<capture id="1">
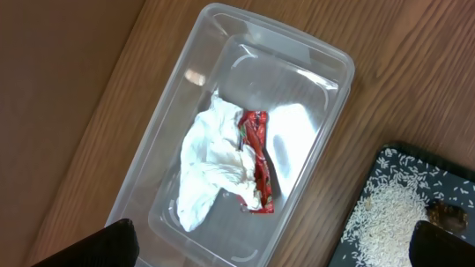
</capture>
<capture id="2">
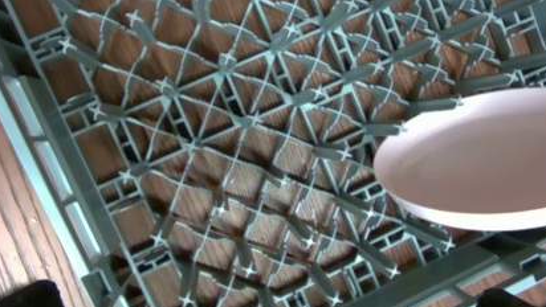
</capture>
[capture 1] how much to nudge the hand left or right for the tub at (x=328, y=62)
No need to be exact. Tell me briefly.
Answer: To be in line with the tub at (x=328, y=62), the fingertips should slide 6 centimetres right.
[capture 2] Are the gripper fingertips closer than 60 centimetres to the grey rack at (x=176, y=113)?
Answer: yes
